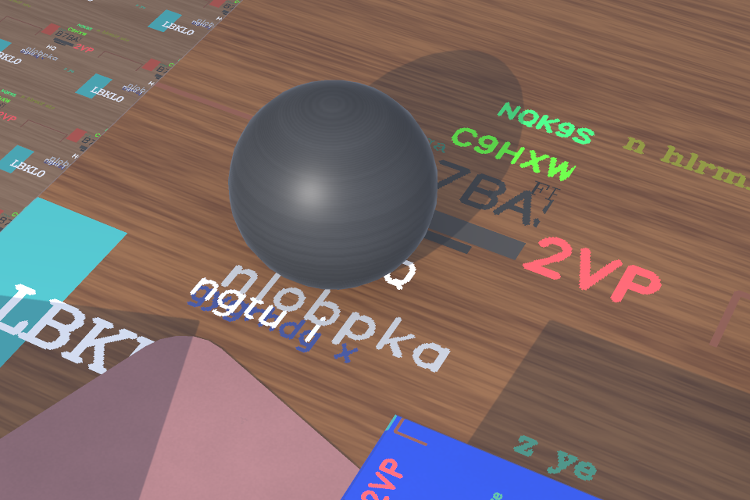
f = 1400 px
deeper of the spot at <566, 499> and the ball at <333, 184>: ball at <333, 184>
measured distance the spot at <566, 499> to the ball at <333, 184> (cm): 11.2
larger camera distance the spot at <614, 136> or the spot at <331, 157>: spot at <614, 136>
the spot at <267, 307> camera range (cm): 38.7
